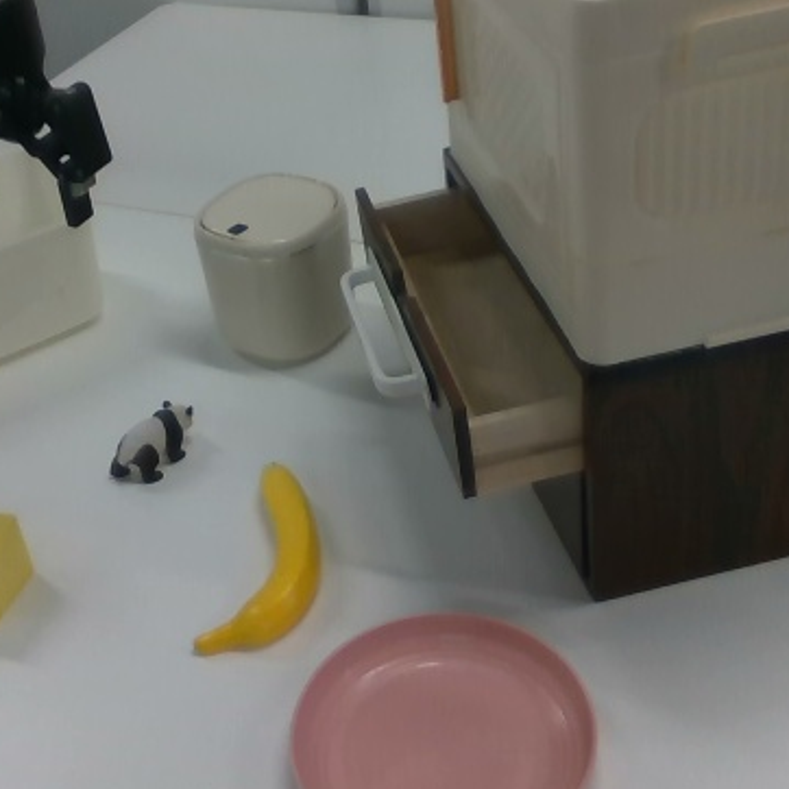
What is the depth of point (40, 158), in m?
0.889
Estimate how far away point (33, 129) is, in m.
0.889
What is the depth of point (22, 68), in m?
0.857
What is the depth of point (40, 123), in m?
0.893
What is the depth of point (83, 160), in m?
0.873
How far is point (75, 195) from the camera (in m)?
0.904
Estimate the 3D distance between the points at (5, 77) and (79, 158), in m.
0.069
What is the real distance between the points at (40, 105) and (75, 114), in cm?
2.8
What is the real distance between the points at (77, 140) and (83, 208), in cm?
6.1
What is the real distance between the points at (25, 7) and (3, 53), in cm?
3.3
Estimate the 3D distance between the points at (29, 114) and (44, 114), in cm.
1.8
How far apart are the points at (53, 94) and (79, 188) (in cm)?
7.0
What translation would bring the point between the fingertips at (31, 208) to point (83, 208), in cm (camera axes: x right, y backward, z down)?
4.4, 3.7, 0.3
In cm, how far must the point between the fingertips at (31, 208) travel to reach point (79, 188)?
6.4
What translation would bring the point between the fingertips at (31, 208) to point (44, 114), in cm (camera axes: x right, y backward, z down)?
2.1, 5.6, -5.9
